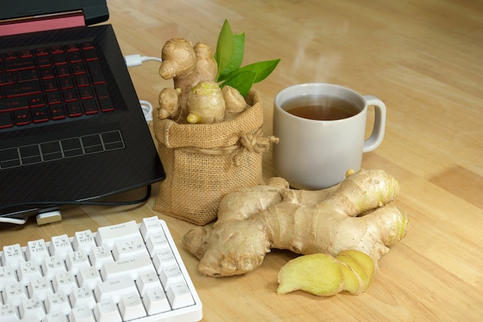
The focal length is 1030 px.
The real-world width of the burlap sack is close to 93 mm.
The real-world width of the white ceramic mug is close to 96 mm.
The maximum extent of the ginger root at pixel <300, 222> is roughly 185 mm.
